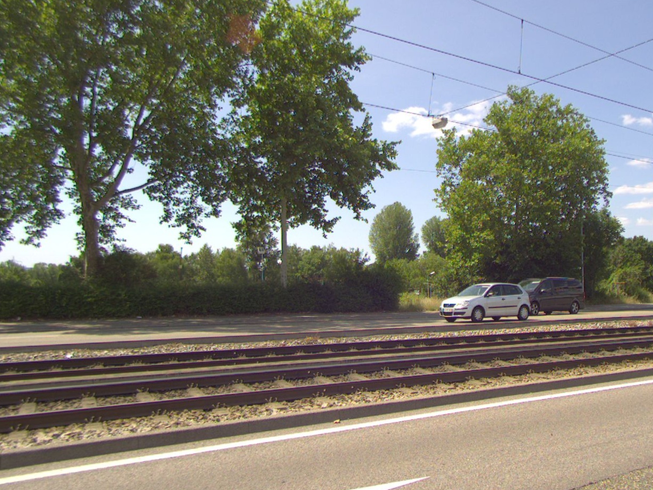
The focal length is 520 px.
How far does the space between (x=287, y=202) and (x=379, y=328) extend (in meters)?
17.2

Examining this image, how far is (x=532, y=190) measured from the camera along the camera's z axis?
32.4m

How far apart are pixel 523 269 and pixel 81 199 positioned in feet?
89.7

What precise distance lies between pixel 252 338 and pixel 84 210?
14925 mm

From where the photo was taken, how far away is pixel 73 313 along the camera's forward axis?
73.1 feet

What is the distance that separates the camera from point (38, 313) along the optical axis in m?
21.9

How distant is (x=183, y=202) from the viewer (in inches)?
1063

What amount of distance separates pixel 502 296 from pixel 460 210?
1474 cm

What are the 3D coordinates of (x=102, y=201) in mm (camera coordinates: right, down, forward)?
(-10787, -2006, 26586)

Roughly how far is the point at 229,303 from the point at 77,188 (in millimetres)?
8134

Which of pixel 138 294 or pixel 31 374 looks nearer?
pixel 31 374

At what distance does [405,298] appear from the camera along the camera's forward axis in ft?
105

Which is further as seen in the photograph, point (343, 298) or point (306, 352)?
point (343, 298)

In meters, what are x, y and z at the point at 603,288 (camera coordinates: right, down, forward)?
(24.28, 3.63, 43.92)

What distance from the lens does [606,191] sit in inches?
1436

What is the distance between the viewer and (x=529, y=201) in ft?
109

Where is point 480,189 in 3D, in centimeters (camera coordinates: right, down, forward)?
(1256, -430, 4193)

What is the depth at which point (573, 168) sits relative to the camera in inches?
1299

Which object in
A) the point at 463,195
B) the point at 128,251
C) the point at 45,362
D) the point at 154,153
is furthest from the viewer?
the point at 463,195

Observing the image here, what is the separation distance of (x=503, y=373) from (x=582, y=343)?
470 centimetres

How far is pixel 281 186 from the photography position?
28.5 m

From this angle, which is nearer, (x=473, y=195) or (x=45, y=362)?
(x=45, y=362)

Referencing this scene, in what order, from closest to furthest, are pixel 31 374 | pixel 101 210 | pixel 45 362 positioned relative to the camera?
pixel 31 374 < pixel 45 362 < pixel 101 210
